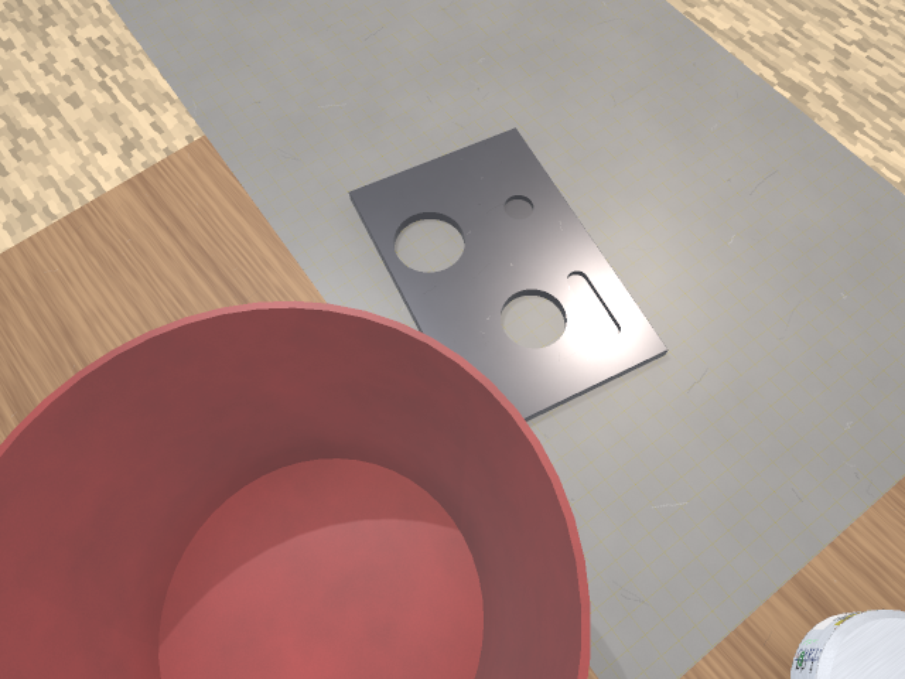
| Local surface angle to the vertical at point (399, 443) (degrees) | 12 |
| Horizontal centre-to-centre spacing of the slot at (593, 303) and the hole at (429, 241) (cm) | 11.4 |
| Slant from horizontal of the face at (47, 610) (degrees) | 79 |
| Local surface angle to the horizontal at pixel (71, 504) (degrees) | 79 |
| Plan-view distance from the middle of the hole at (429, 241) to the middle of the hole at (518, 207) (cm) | 6.7 |
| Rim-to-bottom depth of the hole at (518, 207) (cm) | 0.5 |
